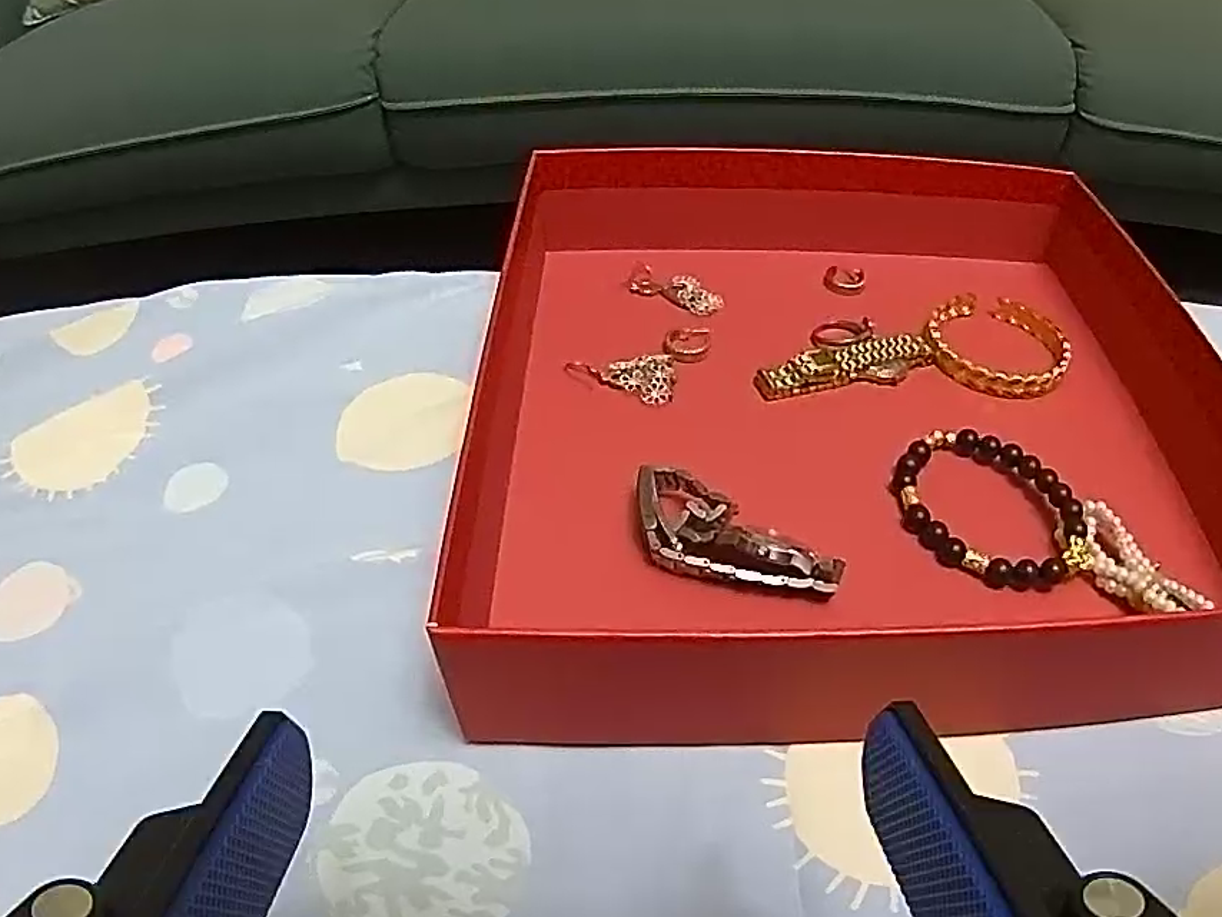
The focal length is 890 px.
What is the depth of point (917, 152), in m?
0.788
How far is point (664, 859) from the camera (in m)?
0.193
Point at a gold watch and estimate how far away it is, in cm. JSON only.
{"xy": [844, 362], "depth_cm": 30.8}
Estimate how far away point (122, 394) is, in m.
0.324
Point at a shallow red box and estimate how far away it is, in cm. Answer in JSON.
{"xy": [887, 681], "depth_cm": 18.8}
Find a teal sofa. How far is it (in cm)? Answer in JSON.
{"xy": [730, 66], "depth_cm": 74.3}
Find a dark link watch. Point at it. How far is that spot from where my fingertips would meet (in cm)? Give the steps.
Where the fingertips would meet: pixel (588, 728), depth: about 13.1 cm
Dark link watch: pixel (737, 538), depth: about 24.2 cm
Ahead = object depth - fingertip depth = 24.2 - 13.1 = 11.1 cm
Right of the fingertips: about 4.1 cm
Down from the fingertips: about -2.3 cm
Distance = sqrt(ahead^2 + right^2 + down^2) = sqrt(11.1^2 + 4.1^2 + (-2.3)^2) = 12.1 cm
